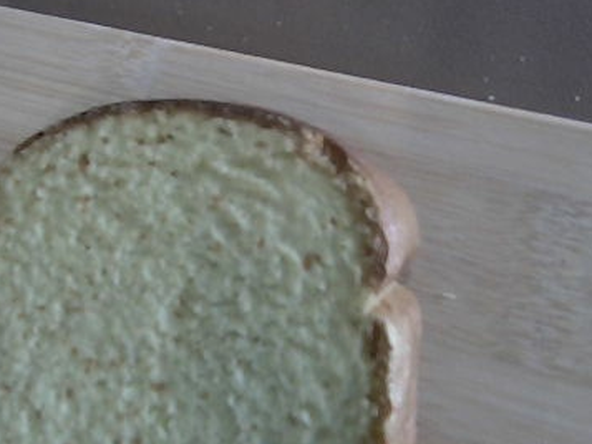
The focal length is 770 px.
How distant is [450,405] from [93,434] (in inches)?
3.09

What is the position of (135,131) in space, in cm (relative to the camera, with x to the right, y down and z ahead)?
(-3.6, -2.0, 16.8)

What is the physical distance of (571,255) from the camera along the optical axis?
17.1 centimetres

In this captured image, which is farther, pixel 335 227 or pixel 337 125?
pixel 337 125

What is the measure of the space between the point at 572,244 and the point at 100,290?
0.104 metres

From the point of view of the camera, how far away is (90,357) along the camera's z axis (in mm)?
166

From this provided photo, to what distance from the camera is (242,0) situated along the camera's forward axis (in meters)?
0.208

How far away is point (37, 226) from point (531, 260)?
0.366 feet

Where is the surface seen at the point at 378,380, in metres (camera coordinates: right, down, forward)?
(0.016, 0.030, 0.146)

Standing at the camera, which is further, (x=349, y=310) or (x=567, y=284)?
(x=567, y=284)

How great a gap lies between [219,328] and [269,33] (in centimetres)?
8.7

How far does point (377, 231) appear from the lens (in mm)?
152

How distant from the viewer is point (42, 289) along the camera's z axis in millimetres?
171

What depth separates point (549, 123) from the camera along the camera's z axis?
0.174 m

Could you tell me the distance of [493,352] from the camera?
6.80 inches

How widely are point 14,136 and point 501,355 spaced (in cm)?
13.5

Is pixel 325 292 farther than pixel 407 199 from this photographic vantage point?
No

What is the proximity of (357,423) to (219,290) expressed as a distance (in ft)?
0.126

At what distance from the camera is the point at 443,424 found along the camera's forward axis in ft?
0.570

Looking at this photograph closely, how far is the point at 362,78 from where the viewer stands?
0.199 metres

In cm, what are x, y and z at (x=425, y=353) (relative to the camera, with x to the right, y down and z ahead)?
(2.9, 3.0, 17.5)
